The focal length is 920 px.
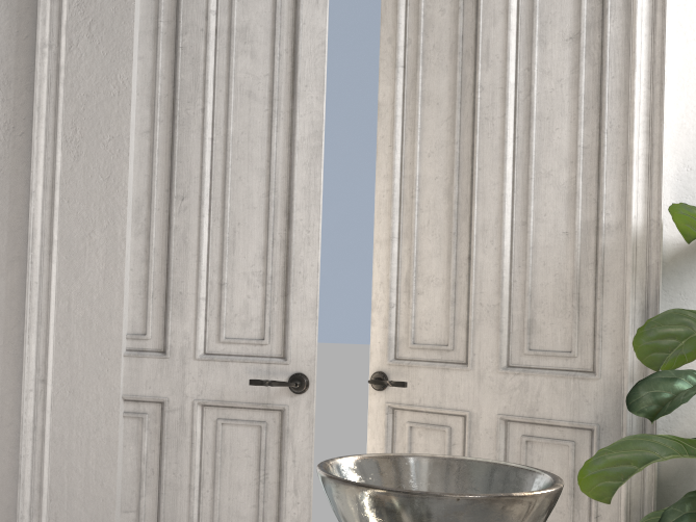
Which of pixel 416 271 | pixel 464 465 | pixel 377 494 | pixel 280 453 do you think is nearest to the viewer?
pixel 377 494

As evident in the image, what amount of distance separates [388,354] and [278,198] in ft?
2.55

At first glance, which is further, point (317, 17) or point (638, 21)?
point (317, 17)

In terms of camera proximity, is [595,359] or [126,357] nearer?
[595,359]

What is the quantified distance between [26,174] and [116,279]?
60 centimetres

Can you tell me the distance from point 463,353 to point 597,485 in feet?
2.54

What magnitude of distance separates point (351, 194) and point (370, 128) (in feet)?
11.0

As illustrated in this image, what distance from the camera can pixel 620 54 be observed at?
3263 mm

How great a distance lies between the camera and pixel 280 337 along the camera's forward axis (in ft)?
11.4

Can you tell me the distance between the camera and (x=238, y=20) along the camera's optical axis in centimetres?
360

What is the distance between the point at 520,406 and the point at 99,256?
1722 mm

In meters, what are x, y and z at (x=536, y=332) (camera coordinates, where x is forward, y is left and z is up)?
(3.39, -0.68, -0.26)

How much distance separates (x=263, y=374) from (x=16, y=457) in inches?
43.8

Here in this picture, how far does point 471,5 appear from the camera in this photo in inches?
143

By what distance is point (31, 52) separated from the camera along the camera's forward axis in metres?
3.75

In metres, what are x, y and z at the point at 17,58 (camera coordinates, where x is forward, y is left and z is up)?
(3.77, 1.37, 0.84)

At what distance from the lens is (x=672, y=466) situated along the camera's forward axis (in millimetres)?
3110

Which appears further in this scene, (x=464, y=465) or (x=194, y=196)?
(x=194, y=196)

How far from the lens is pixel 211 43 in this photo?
361cm

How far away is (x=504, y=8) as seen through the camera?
11.6 ft

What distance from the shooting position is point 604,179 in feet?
10.7

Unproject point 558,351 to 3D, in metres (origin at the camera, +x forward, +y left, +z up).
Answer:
(3.34, -0.74, -0.32)

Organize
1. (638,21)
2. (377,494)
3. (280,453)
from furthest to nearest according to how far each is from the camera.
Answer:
(280,453) > (638,21) > (377,494)
